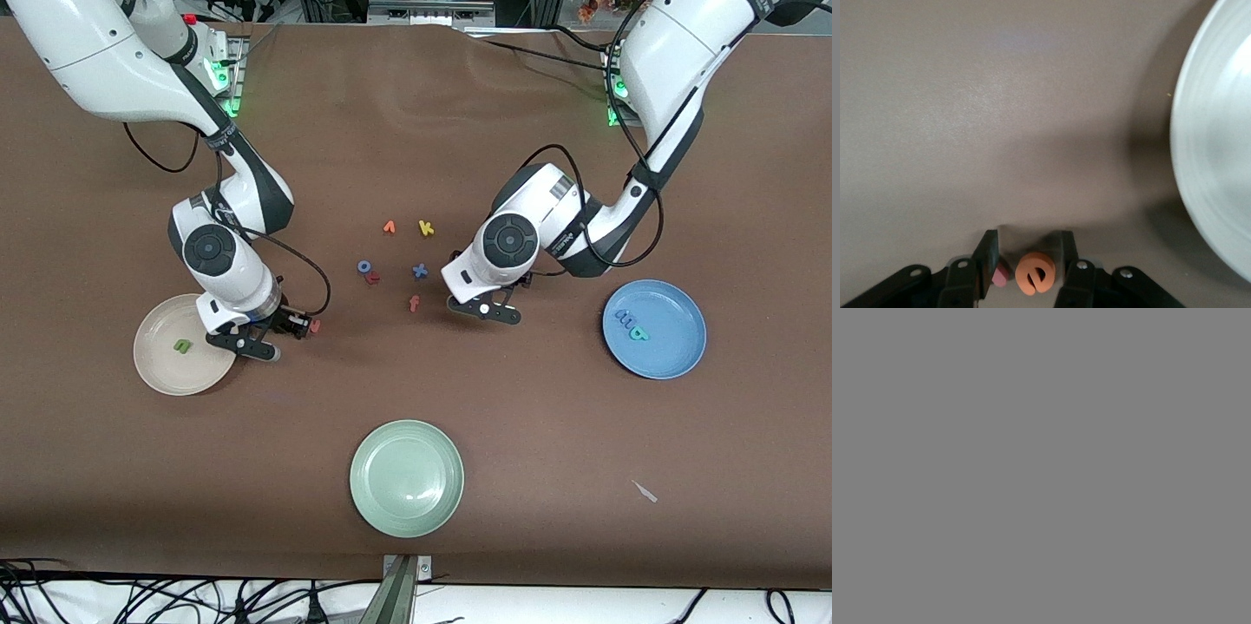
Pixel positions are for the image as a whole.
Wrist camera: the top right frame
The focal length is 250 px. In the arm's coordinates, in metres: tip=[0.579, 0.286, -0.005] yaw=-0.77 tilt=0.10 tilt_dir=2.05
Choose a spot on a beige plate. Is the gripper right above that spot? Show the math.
Beige plate: at (1215, 166)
Spot straight below the gripper: (1030, 245)
Offset right in the image ≈ 0.111 m
Offset up in the image ≈ 0.053 m
Image right, in the arm's axes = (cos(yaw), sin(yaw)) = (cos(-0.77), sin(-0.77)) = (0.718, -0.696)
Image up, in the arm's axes = (-sin(yaw), cos(yaw)) = (0.696, 0.718)
Move = offset right * image right + offset up * image up = 0.111 * (0.718, -0.696) + 0.053 * (0.696, 0.718) = (0.117, -0.039) m
Goal = tip + move = (0.579, 0.286) + (0.117, -0.039) = (0.696, 0.247) m
Distance to move = sqrt(0.117^2 + (-0.039)^2) = 0.123 m
Lined up (within 0.02 m)? 0.123 >= 0.02, so no
